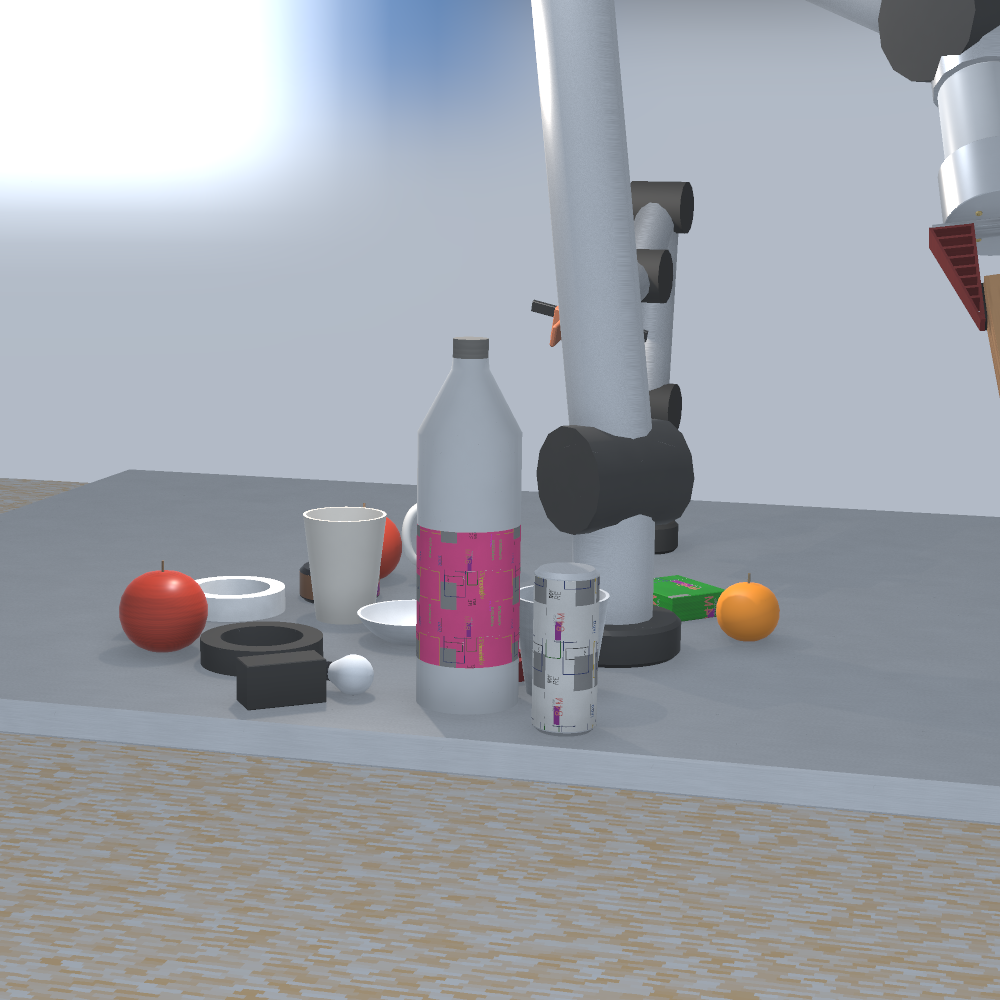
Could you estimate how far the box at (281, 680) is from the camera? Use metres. 1.57 m
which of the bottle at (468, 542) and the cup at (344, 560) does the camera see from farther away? the cup
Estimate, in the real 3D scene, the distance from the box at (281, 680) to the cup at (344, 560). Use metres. 0.29 m
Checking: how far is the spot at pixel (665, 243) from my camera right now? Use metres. 2.16 m
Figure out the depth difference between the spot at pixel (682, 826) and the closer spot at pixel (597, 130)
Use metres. 1.61 m
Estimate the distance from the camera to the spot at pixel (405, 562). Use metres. 2.16 m
